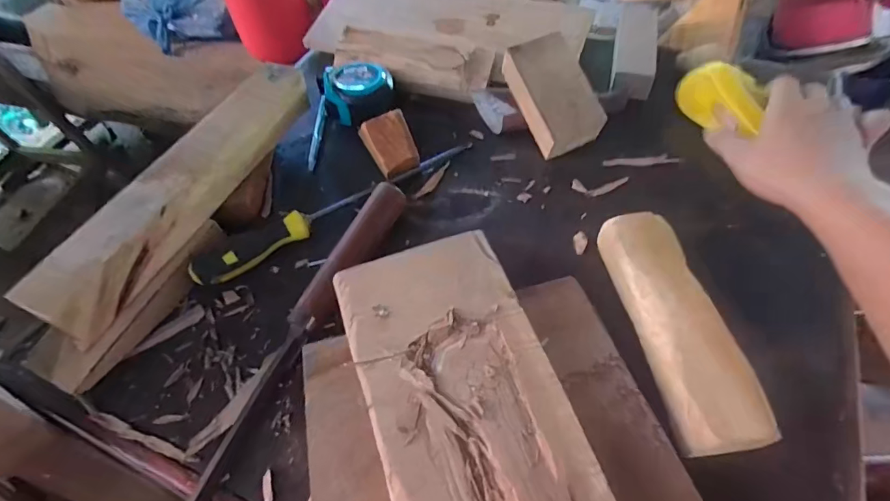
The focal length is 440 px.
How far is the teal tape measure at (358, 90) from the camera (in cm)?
49.0
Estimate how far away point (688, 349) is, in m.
0.296
